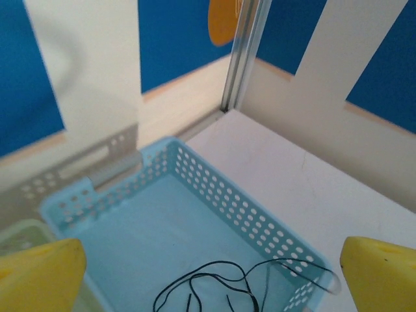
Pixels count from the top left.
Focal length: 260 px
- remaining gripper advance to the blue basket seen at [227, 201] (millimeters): 243
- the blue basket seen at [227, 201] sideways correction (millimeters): right: 25
